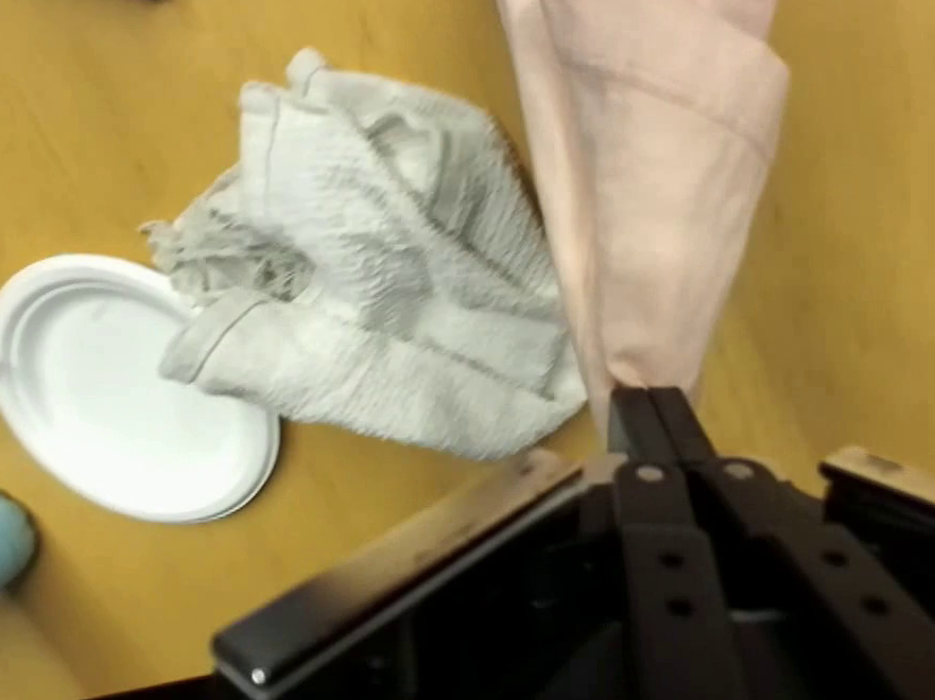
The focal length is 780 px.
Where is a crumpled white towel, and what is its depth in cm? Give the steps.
Location: (382, 276)
Edge pixels: (329, 423), (438, 93)
Size in the image = √((438 − 329)² + (423 − 93)²) = 348 px
Real size ≈ 15.2 cm
Depth = focal length × real size / size in the image = 780 × 15.2 / 348 = 34.1 cm
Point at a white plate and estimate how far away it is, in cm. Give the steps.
Location: (111, 404)
Edge pixels: (20, 270), (219, 518)
Size in the image = √((219 − 20)² + (518 − 270)²) = 318 px
Real size ≈ 17.1 cm
Depth = focal length × real size / size in the image = 780 × 17.1 / 318 = 41.9 cm
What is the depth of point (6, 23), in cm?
37.1
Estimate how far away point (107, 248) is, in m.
0.414
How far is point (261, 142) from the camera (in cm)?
31.8
